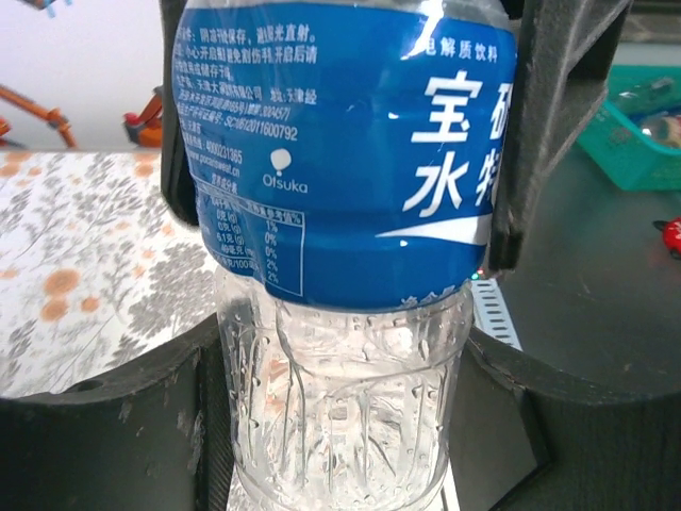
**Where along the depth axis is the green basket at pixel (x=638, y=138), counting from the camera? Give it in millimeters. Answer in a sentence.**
The green basket at pixel (x=638, y=138) is at a depth of 631mm.

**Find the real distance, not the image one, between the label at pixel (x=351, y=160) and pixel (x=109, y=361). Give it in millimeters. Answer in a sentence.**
The estimated distance from pixel (x=109, y=361) to the label at pixel (x=351, y=160) is 482mm.

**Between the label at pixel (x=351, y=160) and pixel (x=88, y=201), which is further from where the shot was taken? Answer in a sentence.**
Looking at pixel (x=88, y=201) and the label at pixel (x=351, y=160), the one further back is pixel (x=88, y=201).

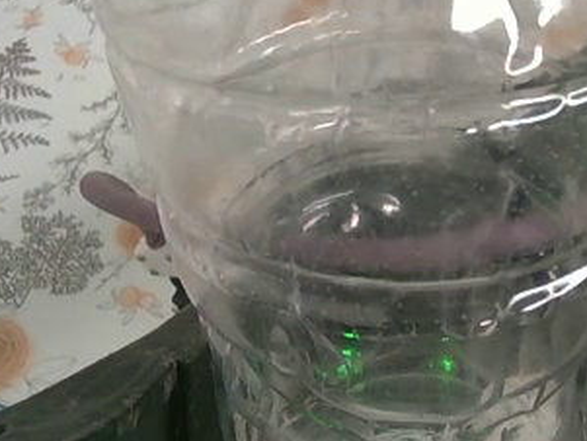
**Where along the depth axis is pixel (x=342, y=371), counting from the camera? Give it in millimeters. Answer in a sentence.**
Pixel (x=342, y=371) is at a depth of 76mm.

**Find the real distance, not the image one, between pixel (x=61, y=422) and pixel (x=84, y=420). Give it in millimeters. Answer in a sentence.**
The estimated distance from pixel (x=84, y=420) to pixel (x=61, y=422) is 2mm.

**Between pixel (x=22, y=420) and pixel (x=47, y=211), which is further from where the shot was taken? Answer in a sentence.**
Looking at pixel (x=47, y=211) and pixel (x=22, y=420), the one further back is pixel (x=47, y=211).

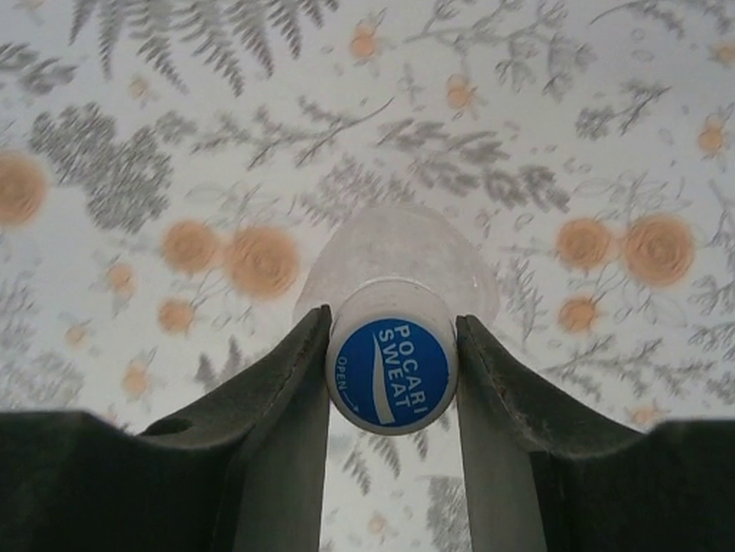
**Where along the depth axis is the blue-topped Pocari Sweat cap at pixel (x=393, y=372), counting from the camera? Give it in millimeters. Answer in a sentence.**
The blue-topped Pocari Sweat cap at pixel (x=393, y=372) is at a depth of 117mm.

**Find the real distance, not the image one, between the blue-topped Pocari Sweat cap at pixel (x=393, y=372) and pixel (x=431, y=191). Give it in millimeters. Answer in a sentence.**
The estimated distance from pixel (x=431, y=191) to the blue-topped Pocari Sweat cap at pixel (x=393, y=372) is 199mm.

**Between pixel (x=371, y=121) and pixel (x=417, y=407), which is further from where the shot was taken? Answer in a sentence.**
Looking at pixel (x=417, y=407) and pixel (x=371, y=121), the one further back is pixel (x=371, y=121).

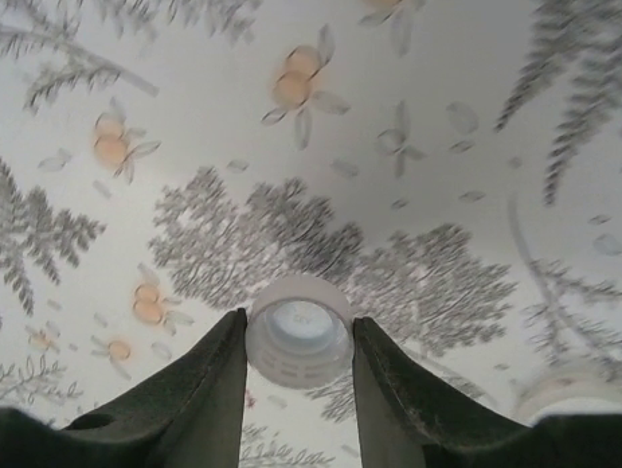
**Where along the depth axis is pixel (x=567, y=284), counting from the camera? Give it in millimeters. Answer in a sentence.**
Pixel (x=567, y=284) is at a depth of 165mm.

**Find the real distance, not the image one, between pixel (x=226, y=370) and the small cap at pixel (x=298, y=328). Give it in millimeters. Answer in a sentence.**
The estimated distance from the small cap at pixel (x=298, y=328) to pixel (x=226, y=370) is 53mm.

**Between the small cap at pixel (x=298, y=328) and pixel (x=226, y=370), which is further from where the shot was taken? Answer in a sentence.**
Looking at pixel (x=226, y=370) and the small cap at pixel (x=298, y=328), the one further back is the small cap at pixel (x=298, y=328).

